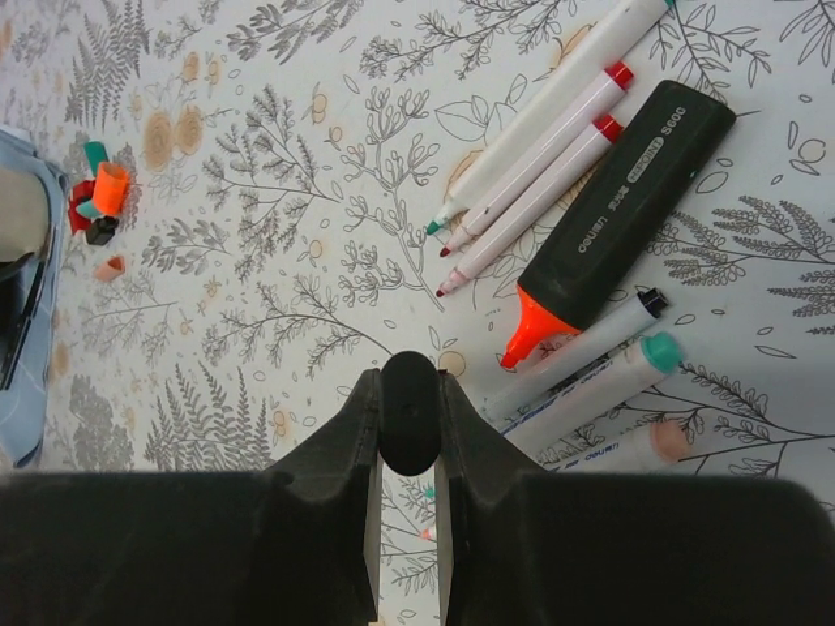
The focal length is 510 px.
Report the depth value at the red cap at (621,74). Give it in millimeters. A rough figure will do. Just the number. 153
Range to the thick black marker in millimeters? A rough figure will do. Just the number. 146
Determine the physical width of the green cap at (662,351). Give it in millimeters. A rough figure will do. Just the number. 12
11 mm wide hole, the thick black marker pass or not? No.
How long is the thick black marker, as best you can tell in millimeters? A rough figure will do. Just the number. 98
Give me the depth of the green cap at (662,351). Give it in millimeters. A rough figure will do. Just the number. 149
